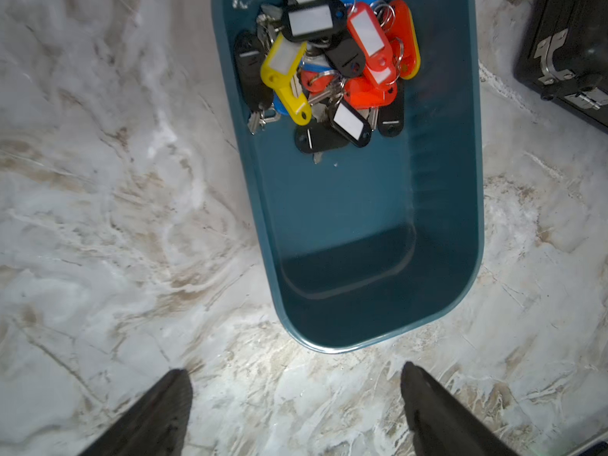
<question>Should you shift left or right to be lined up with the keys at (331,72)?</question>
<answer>The answer is right.</answer>
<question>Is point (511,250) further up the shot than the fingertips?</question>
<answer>Yes.</answer>
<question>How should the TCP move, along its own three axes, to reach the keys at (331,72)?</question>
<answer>Move the gripper 2.6 centimeters to the right, 10.1 centimeters up and 16.4 centimeters forward.</answer>
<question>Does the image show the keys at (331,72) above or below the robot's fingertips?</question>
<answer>The keys at (331,72) appears above the robot's fingertips in the image.</answer>
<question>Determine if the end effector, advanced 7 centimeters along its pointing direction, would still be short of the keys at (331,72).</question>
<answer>yes</answer>
